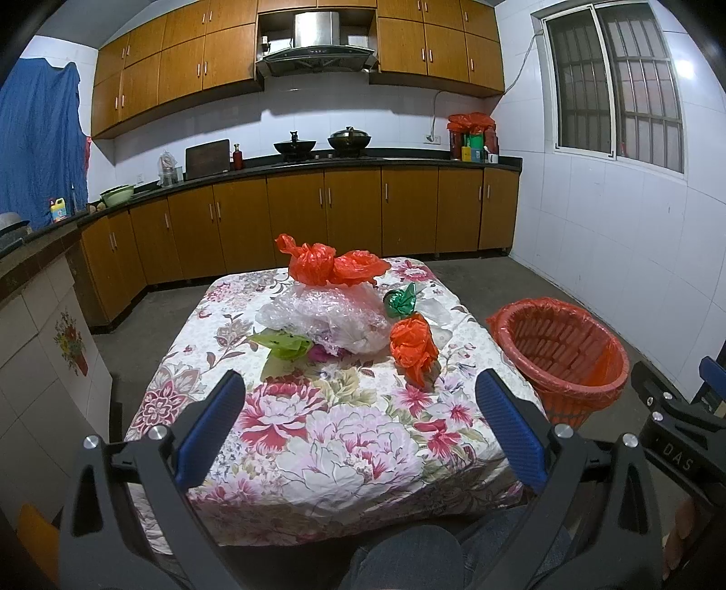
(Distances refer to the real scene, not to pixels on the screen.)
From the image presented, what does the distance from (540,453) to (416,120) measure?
2.611m

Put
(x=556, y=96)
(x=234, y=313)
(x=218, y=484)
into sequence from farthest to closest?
(x=556, y=96)
(x=234, y=313)
(x=218, y=484)

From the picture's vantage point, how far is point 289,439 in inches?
10.85

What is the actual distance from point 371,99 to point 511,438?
8.338ft

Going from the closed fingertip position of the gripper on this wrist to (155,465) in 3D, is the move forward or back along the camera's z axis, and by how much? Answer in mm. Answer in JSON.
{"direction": "back", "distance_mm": 81}

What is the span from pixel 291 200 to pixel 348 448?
1723mm

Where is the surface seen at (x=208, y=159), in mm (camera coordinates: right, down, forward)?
(-1284, -1156, 1885)

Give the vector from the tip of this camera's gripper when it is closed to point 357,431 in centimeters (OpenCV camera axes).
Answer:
(-0.4, 11.7, 15.6)

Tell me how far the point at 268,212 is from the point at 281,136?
0.806 m

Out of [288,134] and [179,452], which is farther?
[288,134]

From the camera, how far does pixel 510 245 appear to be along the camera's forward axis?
2.156m

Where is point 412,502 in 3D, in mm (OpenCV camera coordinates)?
(56, 229, 243)

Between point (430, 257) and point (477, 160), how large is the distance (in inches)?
37.38

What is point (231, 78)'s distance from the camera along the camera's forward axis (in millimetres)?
1384

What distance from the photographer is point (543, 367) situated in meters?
0.551

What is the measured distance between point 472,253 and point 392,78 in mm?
1608

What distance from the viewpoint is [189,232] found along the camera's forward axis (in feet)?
5.483

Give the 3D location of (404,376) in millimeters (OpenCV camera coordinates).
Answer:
(58, 108, 364)

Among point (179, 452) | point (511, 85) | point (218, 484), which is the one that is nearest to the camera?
point (179, 452)

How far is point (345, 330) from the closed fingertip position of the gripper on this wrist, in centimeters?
25.0

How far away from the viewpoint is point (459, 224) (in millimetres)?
1998

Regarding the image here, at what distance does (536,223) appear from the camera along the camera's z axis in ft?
5.925

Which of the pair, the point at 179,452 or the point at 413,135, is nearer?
the point at 179,452

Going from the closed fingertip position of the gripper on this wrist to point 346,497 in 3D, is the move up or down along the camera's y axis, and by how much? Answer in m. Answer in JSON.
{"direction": "down", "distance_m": 0.168}

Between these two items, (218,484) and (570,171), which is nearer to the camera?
(218,484)

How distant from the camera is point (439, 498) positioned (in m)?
0.253

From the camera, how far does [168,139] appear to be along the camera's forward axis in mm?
1745
